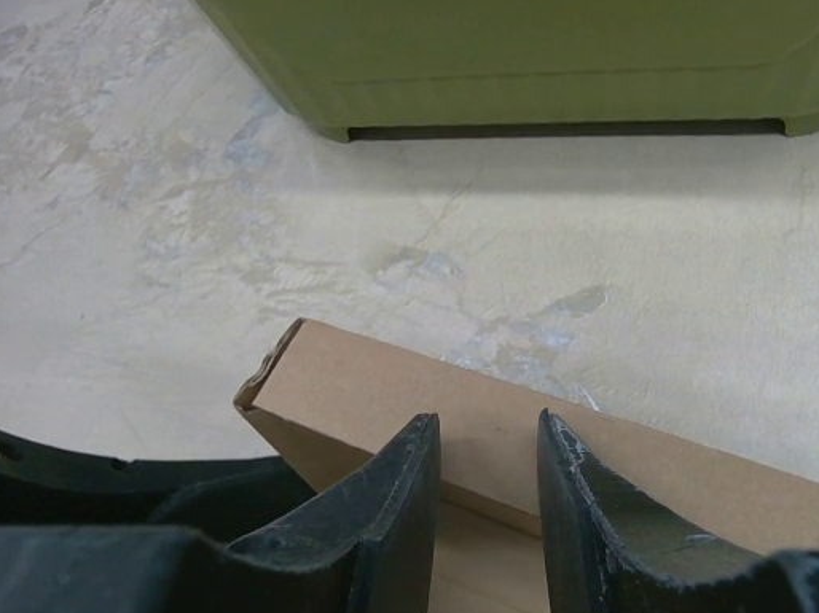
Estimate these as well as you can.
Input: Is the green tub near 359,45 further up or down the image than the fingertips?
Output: Up.
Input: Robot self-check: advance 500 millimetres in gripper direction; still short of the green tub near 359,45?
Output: No.
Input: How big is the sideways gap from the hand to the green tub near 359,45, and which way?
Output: 57 millimetres to the left.
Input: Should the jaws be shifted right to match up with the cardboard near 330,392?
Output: No.
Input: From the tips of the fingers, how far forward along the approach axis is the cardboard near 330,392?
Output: 16 millimetres.
